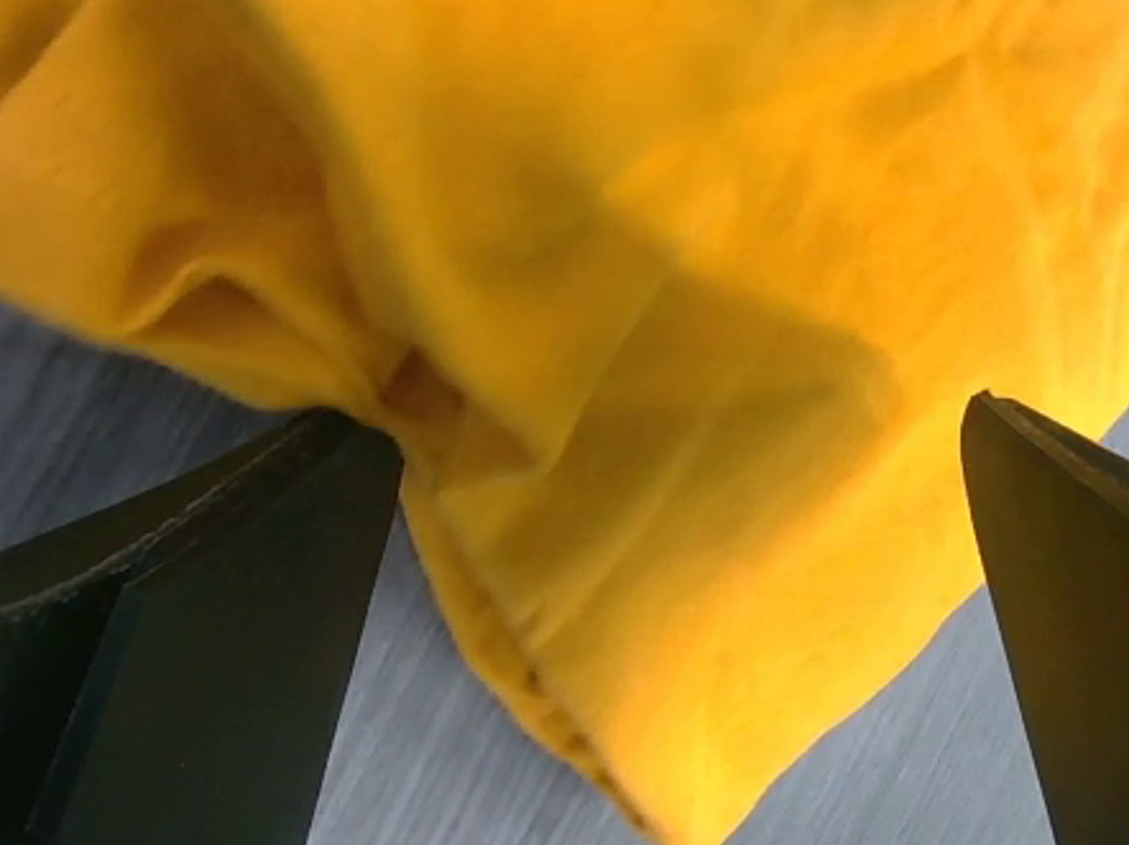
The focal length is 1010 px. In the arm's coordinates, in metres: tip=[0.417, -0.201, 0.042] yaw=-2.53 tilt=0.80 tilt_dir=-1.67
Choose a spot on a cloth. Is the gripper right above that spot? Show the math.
Cloth: at (629, 85)
Where the gripper would land: (674, 411)
Error right in the image ≈ -0.012 m
Error up in the image ≈ 0.049 m
Image right, in the arm's axes = (cos(yaw), sin(yaw)) = (cos(-2.53), sin(-2.53)) = (-0.819, -0.574)
Image up, in the arm's axes = (-sin(yaw), cos(yaw)) = (0.574, -0.819)
Move = error right × image right + error up × image up = -0.012 × (-0.819, -0.574) + 0.049 × (0.574, -0.819) = (0.038, -0.033) m
Target = tip + move = (0.417, -0.201) + (0.038, -0.033) = (0.455, -0.234) m
Length of the move = √(0.038² + (-0.033)²) = 0.050 m
Lined up (within 0.02 m)? 0.050 ≥ 0.02, so no
